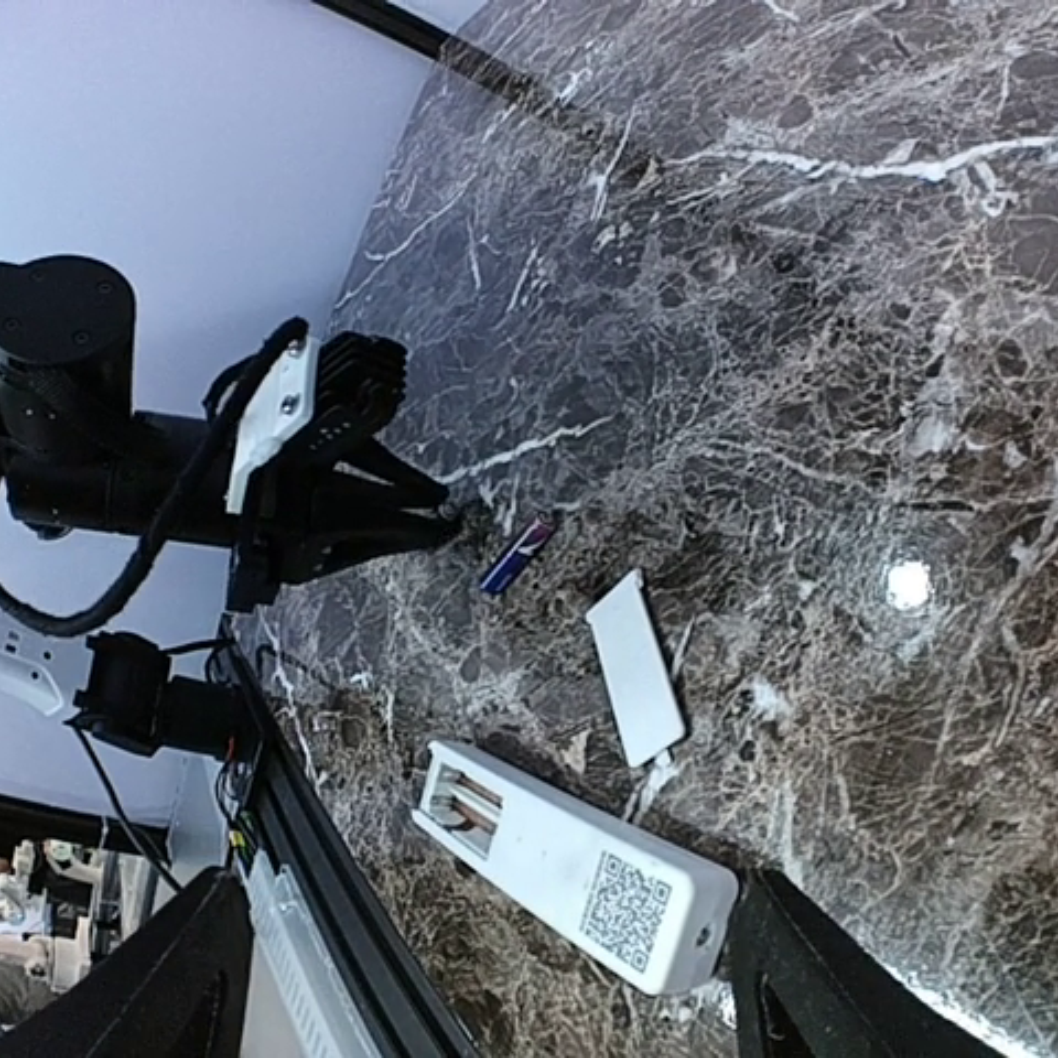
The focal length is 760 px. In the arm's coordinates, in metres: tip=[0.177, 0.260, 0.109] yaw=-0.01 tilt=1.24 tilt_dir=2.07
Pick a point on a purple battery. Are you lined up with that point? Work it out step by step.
Purple battery: at (514, 560)
Where the gripper would land if lowered straight down: (872, 885)
Offset right in the picture ≈ -0.128 m
Offset up in the picture ≈ 0.139 m
Picture right, in the arm's axes = (cos(yaw), sin(yaw)) = (cos(-0.01), sin(-0.01)) = (1.000, -0.010)
Picture up, in the arm's axes = (-sin(yaw), cos(yaw)) = (0.010, 1.000)
Move = offset right * picture right + offset up * picture up = -0.128 * (1.000, -0.010) + 0.139 * (0.010, 1.000) = (-0.127, 0.140) m
Goal = tip + move = (0.177, 0.260) + (-0.127, 0.140) = (0.050, 0.400) m
Distance to move = sqrt((-0.127)^2 + 0.140^2) = 0.189 m
Lined up (within 0.02 m)? 0.189 >= 0.02, so no
